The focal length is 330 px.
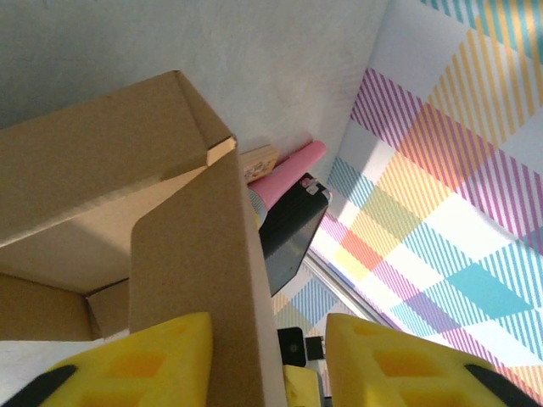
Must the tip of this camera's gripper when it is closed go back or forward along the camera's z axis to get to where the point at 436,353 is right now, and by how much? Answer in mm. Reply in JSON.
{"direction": "back", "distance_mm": 26}

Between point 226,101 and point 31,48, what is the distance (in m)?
0.130

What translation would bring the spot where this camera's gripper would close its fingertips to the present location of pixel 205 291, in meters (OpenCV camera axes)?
(-0.020, -0.008, 0.010)

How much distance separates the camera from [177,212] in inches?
4.64

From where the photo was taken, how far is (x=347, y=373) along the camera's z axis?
0.071m

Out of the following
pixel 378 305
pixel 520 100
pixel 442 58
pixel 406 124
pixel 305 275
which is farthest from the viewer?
pixel 305 275

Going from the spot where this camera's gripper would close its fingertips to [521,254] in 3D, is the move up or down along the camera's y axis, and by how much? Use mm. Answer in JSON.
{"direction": "down", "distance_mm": 25}

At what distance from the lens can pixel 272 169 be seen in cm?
38.6

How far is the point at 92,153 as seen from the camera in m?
0.106

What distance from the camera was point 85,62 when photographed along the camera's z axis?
15.0 cm

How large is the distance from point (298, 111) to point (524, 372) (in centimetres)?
57.1

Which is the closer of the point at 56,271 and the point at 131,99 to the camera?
the point at 131,99

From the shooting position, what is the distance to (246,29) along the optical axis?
0.208 meters

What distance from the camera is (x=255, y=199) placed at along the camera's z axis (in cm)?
32.6

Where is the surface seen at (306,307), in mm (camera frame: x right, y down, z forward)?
(104, 268, 868)

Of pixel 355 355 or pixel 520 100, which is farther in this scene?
pixel 520 100

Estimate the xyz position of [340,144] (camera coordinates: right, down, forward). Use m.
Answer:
(0.115, -0.093, 0.517)

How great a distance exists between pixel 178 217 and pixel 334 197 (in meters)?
0.541

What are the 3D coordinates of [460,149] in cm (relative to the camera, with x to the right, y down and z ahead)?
(21.6, -6.1, 36.9)

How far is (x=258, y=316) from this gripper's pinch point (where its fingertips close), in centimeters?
0.7

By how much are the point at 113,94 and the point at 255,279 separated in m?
0.080

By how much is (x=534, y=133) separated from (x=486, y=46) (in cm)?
9.2

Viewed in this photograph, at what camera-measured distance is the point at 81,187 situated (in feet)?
0.334

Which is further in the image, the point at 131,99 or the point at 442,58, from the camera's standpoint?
the point at 442,58

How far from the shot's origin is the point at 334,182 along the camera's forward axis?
23.69 inches

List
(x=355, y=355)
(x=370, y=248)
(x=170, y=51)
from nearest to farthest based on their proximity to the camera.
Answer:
(x=355, y=355) < (x=170, y=51) < (x=370, y=248)

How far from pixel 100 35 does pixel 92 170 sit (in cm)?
8.0
